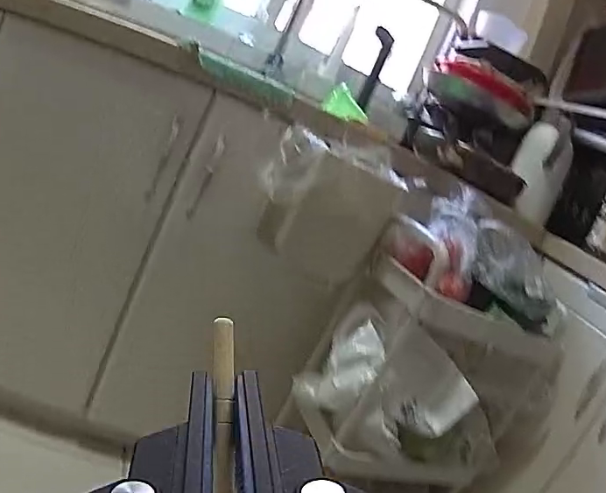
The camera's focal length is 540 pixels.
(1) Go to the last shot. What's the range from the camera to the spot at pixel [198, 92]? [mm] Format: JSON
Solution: {"result_mm": 835}
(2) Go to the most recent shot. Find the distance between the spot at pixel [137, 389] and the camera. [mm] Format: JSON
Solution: {"result_mm": 980}
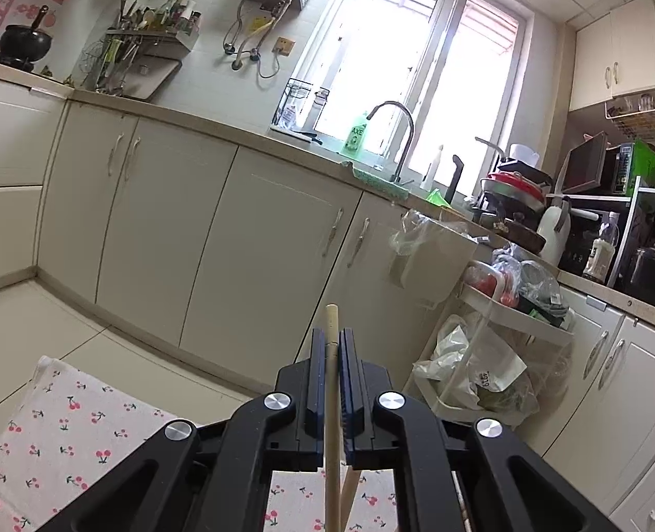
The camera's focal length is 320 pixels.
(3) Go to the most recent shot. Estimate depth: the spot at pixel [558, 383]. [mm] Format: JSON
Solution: {"result_mm": 726}
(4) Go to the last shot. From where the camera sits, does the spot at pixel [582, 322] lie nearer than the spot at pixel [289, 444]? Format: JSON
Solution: {"result": false}
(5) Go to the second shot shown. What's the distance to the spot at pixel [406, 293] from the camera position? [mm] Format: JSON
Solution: {"result_mm": 901}
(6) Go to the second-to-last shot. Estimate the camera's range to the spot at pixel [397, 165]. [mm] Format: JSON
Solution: {"result_mm": 962}
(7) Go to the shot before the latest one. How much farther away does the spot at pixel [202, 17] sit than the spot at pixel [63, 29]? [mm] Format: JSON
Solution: {"result_mm": 567}
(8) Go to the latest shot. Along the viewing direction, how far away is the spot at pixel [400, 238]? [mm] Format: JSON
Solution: {"result_mm": 829}
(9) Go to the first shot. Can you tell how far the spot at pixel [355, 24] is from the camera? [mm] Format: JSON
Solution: {"result_mm": 1433}
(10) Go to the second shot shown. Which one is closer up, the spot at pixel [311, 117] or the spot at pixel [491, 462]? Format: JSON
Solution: {"result": "spot at pixel [491, 462]"}
